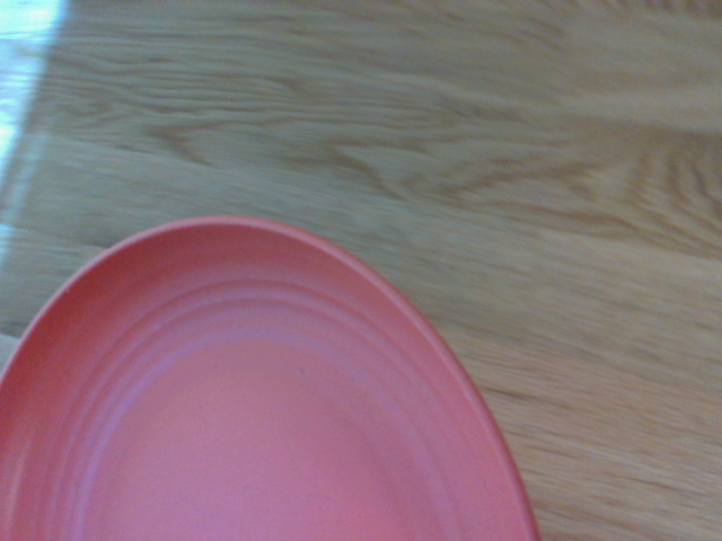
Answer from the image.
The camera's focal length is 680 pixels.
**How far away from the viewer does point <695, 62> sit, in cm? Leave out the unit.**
28.7

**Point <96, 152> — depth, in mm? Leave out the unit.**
354

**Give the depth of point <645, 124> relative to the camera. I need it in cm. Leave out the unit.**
28.3

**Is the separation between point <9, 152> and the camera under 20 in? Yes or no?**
yes

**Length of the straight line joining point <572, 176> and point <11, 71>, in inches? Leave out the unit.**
12.0

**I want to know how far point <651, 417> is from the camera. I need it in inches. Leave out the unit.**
10.1

